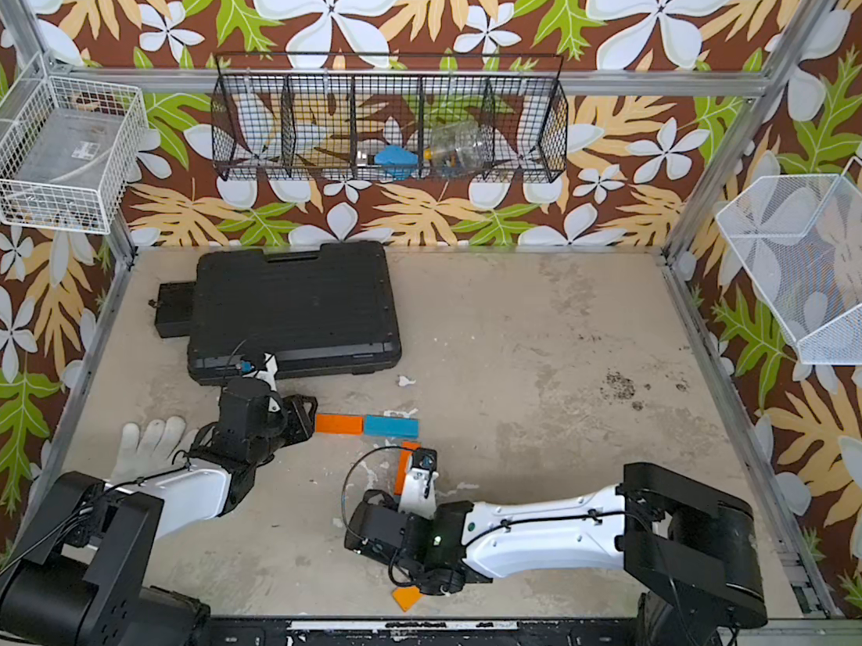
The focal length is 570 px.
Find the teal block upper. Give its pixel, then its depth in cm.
(377, 425), 97.9 cm
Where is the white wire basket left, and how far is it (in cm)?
(57, 152), 86.3 cm
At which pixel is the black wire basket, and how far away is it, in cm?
(321, 115), 98.2 cm
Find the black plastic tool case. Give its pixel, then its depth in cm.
(332, 311), 102.9 cm
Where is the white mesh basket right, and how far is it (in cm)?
(853, 278), 80.0 cm
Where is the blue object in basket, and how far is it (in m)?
(399, 160), 0.971 m
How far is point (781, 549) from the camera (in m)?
0.870
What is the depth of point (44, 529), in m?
0.463
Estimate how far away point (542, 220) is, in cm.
120.6
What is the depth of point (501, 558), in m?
0.561
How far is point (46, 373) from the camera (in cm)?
98.0
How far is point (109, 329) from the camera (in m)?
1.134
